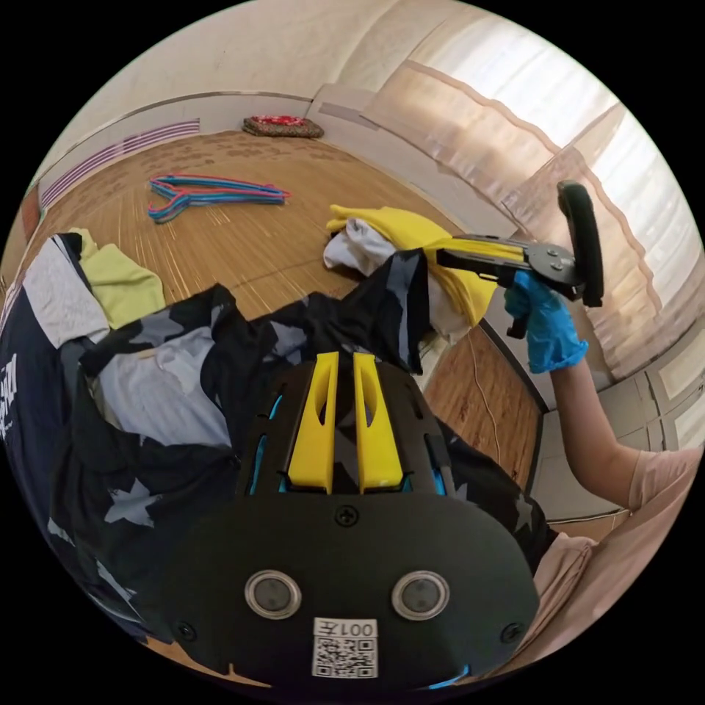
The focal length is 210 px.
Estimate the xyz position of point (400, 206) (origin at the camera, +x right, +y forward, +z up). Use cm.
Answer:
(19.4, 75.4, 66.3)

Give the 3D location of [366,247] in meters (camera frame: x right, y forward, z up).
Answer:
(0.017, 0.308, 0.180)

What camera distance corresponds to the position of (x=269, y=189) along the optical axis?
0.423m

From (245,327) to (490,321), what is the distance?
1.775m

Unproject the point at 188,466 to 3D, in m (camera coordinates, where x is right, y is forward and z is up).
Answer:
(-0.157, 0.139, -0.101)

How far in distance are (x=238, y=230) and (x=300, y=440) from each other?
471 millimetres

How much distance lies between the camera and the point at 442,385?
112.5 centimetres

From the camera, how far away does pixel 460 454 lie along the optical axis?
0.851 ft

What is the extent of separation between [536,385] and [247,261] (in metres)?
2.239

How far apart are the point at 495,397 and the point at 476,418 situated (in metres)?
0.316

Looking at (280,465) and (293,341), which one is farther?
(293,341)

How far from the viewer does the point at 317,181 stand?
606 mm

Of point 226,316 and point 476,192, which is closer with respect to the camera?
point 226,316

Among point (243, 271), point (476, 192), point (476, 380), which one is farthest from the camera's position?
point (476, 380)

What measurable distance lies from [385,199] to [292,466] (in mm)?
994

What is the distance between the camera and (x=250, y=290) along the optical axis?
0.295 meters

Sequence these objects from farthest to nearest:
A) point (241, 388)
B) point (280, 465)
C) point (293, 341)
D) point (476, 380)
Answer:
point (476, 380) → point (293, 341) → point (241, 388) → point (280, 465)

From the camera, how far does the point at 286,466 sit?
6.3 cm

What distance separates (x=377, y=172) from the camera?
0.972m

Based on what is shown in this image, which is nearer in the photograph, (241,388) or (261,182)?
(241,388)

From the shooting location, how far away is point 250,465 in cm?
6.2

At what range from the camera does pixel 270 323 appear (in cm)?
23.7

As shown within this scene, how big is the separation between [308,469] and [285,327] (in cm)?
20.6
